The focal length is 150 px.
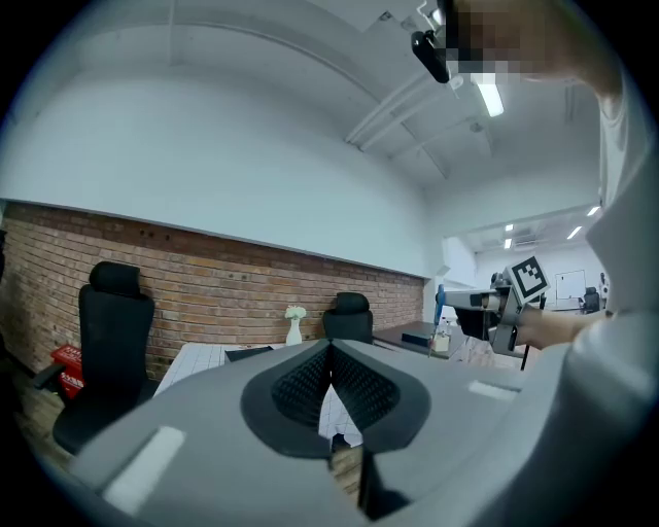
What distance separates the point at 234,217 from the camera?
32.46 inches

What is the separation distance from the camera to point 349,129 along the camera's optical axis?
60.76 inches

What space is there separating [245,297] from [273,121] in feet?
4.693

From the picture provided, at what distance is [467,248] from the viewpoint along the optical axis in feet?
14.838

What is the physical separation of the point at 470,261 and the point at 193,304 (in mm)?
6936

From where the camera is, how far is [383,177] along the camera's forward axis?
1.771 m

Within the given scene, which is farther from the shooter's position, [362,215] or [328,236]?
[362,215]

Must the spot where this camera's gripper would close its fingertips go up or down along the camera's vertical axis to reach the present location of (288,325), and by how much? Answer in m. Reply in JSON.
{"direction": "down", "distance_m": 0.407}

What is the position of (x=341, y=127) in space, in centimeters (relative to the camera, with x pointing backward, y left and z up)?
(-147.0, -14.6, 158.1)

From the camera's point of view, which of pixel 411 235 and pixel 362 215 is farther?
pixel 411 235

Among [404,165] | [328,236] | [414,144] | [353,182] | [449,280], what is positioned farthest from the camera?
[449,280]

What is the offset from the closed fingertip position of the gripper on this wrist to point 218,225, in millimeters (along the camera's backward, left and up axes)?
(-663, 638, 265)

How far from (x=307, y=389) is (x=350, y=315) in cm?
123.5

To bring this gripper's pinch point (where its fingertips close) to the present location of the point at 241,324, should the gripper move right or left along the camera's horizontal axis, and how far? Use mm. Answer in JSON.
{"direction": "left", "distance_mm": 574}

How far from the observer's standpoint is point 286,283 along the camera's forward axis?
1099 millimetres

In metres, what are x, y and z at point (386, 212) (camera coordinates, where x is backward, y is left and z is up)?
(-1.681, -0.664, 0.577)

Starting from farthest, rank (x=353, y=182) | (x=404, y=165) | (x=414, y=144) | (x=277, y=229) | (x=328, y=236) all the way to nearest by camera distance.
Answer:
(x=404, y=165) > (x=414, y=144) > (x=353, y=182) > (x=328, y=236) > (x=277, y=229)

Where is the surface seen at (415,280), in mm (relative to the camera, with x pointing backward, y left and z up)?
(-2123, -1282, -265)

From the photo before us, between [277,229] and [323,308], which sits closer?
[277,229]

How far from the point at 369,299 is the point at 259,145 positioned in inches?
65.33

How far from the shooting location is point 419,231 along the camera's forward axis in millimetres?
2133

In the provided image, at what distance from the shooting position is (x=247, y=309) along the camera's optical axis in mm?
929

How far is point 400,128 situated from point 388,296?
2.112 m

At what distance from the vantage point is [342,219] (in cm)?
128.8

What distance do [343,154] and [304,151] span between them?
0.472 meters

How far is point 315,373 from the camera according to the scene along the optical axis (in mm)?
86

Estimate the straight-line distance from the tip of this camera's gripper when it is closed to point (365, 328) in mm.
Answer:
1315
